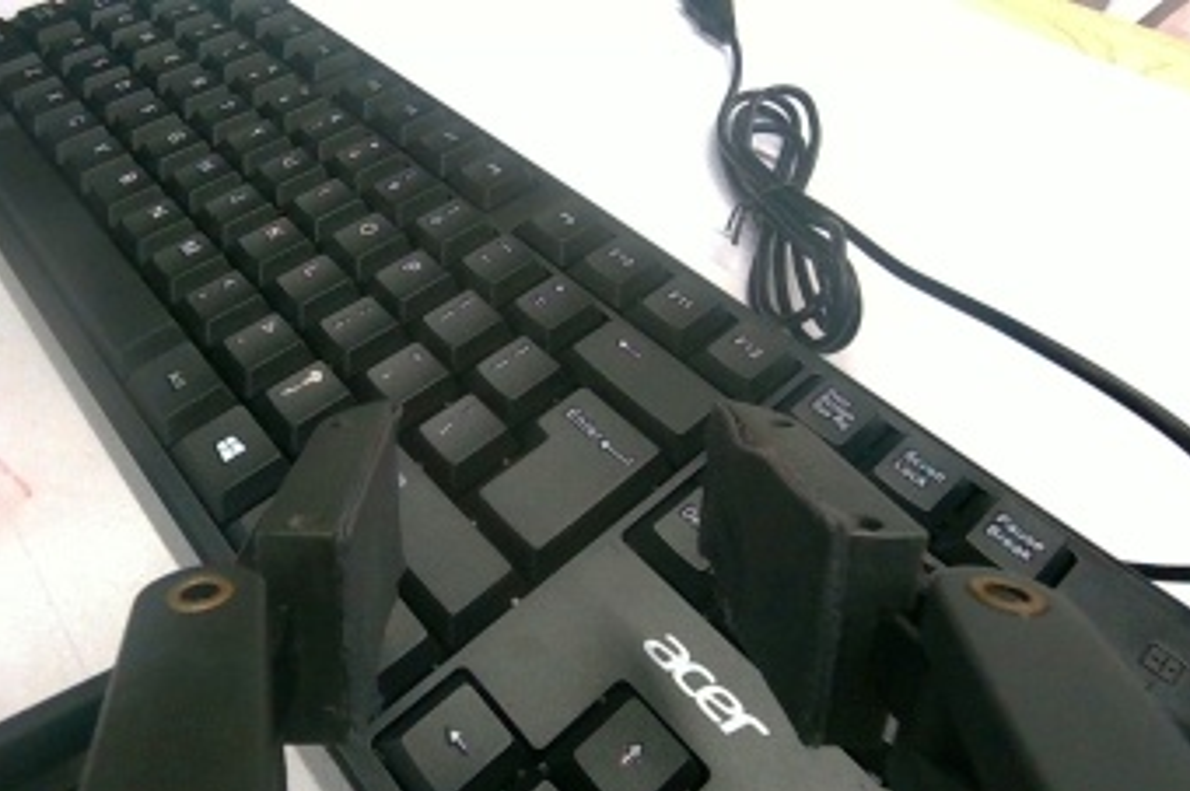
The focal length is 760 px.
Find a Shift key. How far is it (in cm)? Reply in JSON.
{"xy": [575, 481], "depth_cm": 14.4}
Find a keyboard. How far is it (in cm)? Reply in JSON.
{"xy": [292, 253], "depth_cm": 18.5}
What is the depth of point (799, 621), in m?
0.076
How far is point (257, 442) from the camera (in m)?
0.151
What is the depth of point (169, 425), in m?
0.155
